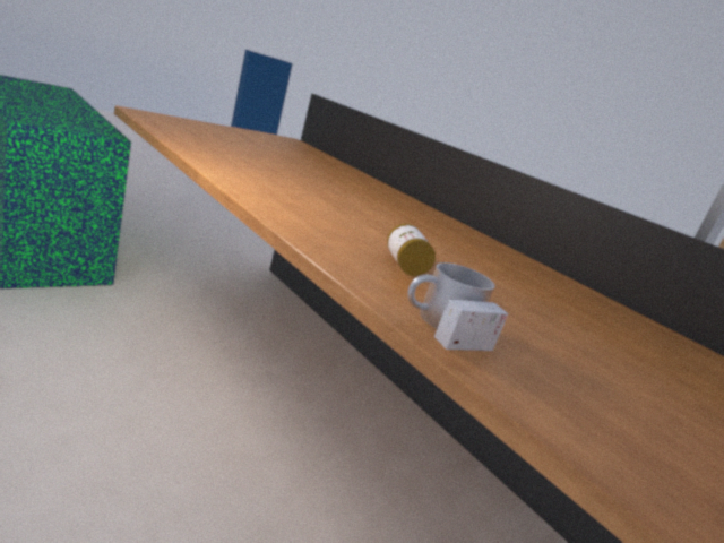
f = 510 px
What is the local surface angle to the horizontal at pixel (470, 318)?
About 90°.
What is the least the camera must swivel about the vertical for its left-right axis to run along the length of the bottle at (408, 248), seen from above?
About 80°.
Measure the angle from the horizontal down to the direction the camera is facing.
About 20°.
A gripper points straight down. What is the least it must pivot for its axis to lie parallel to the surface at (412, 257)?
About 0°.
